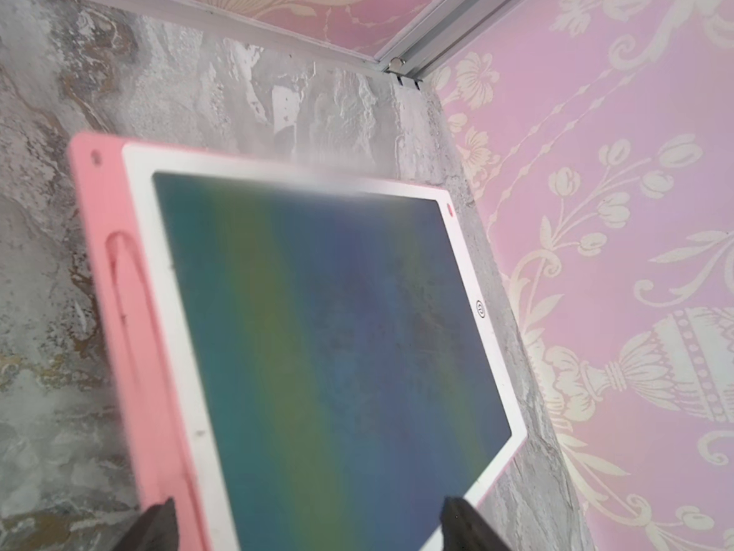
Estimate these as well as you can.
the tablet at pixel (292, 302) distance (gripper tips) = 9.8 cm
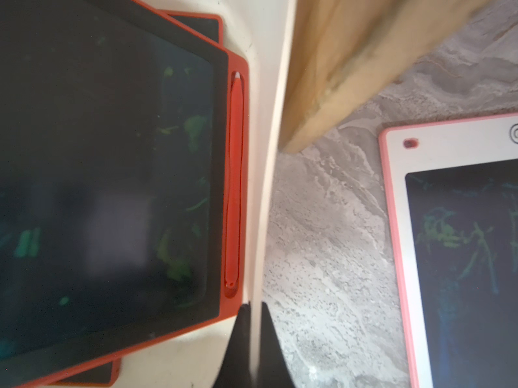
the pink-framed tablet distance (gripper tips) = 16.8 cm
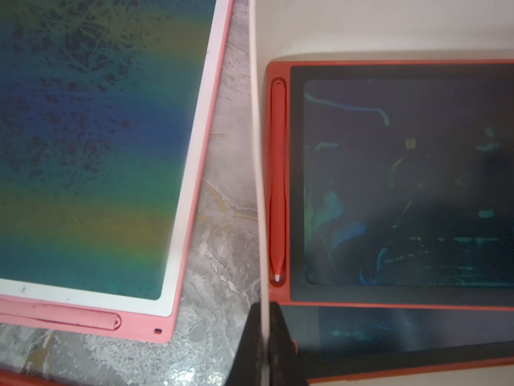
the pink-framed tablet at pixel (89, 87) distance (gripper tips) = 17.5 cm
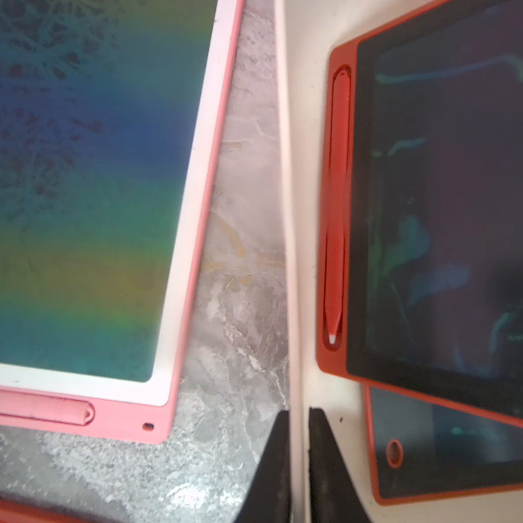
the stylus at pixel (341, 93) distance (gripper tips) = 12.3 cm
